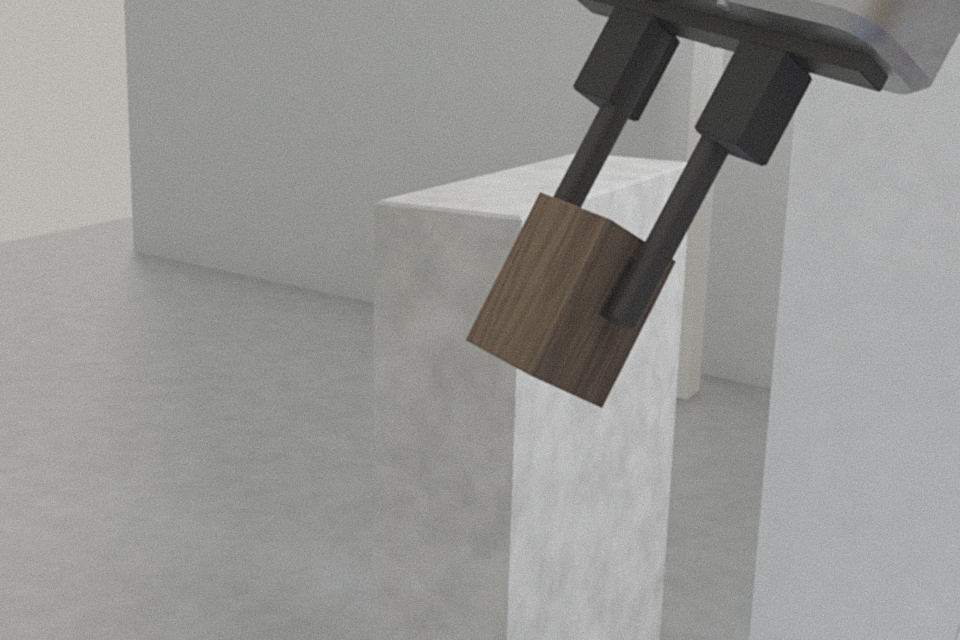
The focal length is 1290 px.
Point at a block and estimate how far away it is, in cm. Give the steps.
Pixel: (562, 300)
Edges: (532, 376), (611, 220)
Apparent size = √((611 - 532)² + (376 - 220)²) = 175 px
True size ≈ 5.7 cm
Depth = focal length · true size / apparent size = 1290 · 5.7 / 175 = 42.0 cm
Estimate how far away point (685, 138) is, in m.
3.835
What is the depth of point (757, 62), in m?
0.414
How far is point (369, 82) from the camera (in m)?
4.545
